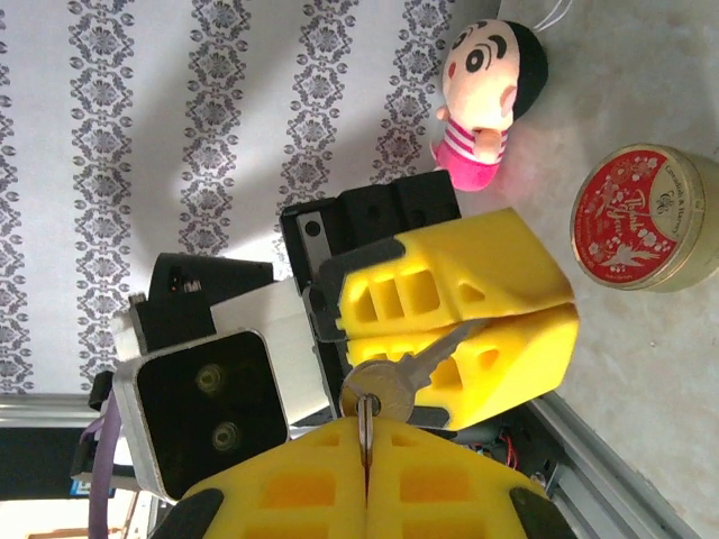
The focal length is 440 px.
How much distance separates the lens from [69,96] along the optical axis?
0.551 metres

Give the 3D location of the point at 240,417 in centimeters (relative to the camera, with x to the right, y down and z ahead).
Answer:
(-3.8, 4.6, 14.2)

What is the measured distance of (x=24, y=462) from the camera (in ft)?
2.265

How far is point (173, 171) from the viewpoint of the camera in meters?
0.611

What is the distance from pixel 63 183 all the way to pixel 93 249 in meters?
0.097

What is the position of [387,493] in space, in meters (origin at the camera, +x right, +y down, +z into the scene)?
(0.004, 0.032, 0.063)

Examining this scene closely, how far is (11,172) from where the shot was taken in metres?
0.568

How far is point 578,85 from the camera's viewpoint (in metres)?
0.408

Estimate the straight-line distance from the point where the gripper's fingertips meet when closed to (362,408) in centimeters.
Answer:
1.1

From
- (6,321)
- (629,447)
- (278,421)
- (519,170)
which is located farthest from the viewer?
(6,321)

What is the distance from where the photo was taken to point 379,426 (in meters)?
0.085

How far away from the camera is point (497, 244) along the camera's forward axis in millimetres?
103

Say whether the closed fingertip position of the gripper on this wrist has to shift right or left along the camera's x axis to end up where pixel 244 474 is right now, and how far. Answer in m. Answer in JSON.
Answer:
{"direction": "left", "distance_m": 0.018}

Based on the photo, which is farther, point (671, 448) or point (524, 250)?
point (671, 448)

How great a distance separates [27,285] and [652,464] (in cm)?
75.9

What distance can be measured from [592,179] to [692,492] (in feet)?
0.714

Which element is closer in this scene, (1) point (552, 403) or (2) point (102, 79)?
(1) point (552, 403)

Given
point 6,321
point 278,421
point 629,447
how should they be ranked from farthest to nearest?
point 6,321 → point 629,447 → point 278,421

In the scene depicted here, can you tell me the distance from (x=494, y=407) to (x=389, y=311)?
0.118ft

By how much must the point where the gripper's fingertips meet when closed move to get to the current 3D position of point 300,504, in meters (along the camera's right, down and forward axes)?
(-0.009, -0.001, -0.028)

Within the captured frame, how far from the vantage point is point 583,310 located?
37.5cm

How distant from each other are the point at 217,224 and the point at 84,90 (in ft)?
0.761

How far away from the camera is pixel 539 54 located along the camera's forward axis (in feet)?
1.408

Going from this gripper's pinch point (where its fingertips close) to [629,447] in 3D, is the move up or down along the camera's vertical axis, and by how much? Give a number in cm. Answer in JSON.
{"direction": "down", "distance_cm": 9.1}

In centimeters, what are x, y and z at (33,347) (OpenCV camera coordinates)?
(-49.4, 11.1, 66.1)

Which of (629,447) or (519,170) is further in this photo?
(519,170)

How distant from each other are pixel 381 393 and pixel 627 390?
0.311m
